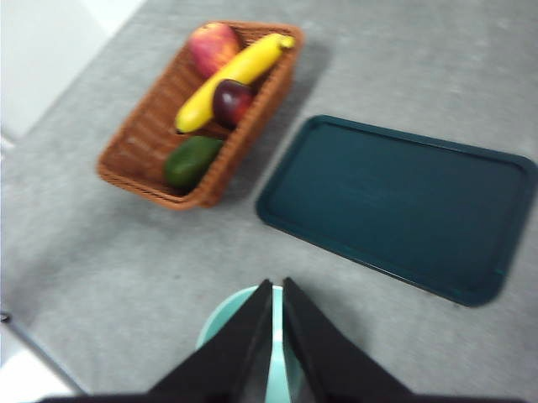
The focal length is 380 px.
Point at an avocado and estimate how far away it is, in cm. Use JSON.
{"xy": [191, 161], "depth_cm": 45.7}
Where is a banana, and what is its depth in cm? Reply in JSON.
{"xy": [229, 74], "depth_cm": 50.3}
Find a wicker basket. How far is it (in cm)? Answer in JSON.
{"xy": [143, 143], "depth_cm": 54.3}
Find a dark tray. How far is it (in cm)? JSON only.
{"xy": [403, 204], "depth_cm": 40.1}
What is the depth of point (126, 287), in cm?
47.3
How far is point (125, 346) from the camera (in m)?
0.43
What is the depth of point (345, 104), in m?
0.50
